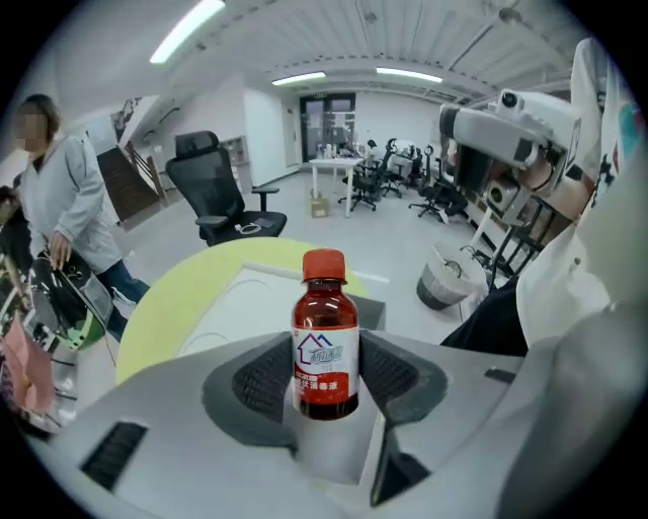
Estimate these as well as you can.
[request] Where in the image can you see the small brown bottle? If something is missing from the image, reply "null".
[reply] x=326, y=351
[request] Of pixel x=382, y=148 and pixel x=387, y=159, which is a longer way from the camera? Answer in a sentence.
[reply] Of the pair pixel x=382, y=148 and pixel x=387, y=159, the one farther out is pixel x=382, y=148.
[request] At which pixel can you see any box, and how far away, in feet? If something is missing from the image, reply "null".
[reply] x=242, y=296, 0.7 feet
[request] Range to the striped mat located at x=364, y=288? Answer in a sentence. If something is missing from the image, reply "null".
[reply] null
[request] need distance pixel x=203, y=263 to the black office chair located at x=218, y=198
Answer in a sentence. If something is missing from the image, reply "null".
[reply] The estimated distance from the black office chair located at x=218, y=198 to pixel x=203, y=263 is 2.6 feet.
